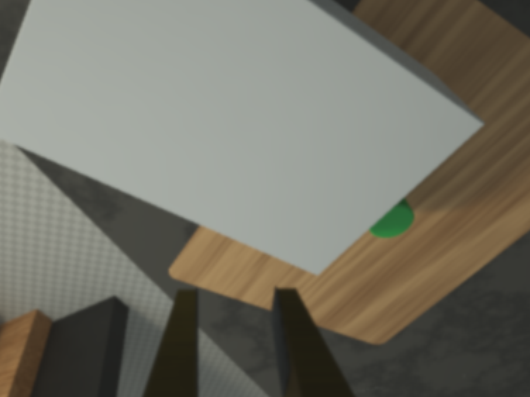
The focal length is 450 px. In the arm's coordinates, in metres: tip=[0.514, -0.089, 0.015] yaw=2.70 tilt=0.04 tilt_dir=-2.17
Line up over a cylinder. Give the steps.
Cylinder: at (393, 221)
Going straight down, the gripper lands at: (219, 127)
Error right in the image: about 0.121 m
Error up in the image: about -0.097 m
Image right, in the arm's axes = (cos(yaw), sin(yaw)) = (cos(2.70), sin(2.70)) = (-0.904, 0.427)
Image up, in the arm's axes = (-sin(yaw), cos(yaw)) = (-0.427, -0.904)
Move = error right * image right + error up * image up = 0.121 * (-0.904, 0.427) + (-0.097) * (-0.427, -0.904) = (-0.068, 0.139) m
New position = tip + move = (0.514, -0.089) + (-0.068, 0.139) = (0.446, 0.050) m
Distance to move = sqrt((-0.068)^2 + 0.139^2) = 0.155 m
Lined up already (within 0.02 m)? 0.155 >= 0.02, so no
